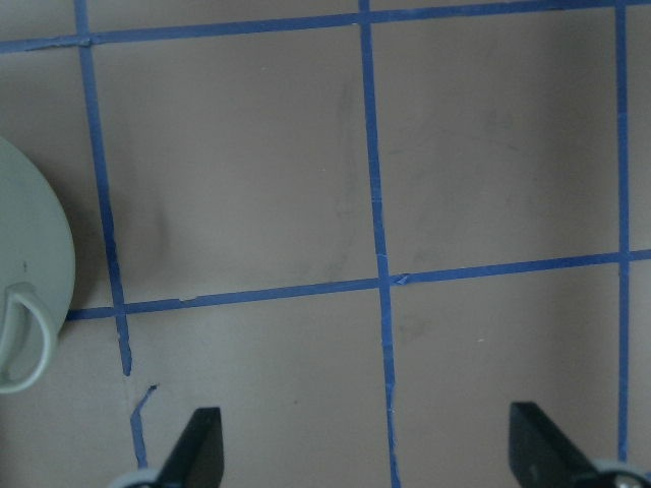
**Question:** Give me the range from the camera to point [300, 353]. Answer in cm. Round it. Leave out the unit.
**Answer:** 45

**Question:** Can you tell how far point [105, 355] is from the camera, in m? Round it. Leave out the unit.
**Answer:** 0.44

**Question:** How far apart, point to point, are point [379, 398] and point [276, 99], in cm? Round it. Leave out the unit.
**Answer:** 30

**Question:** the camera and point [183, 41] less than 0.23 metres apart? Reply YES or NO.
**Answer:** NO

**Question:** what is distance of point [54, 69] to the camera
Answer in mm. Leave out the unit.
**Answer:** 398

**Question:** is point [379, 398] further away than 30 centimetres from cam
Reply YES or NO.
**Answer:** YES

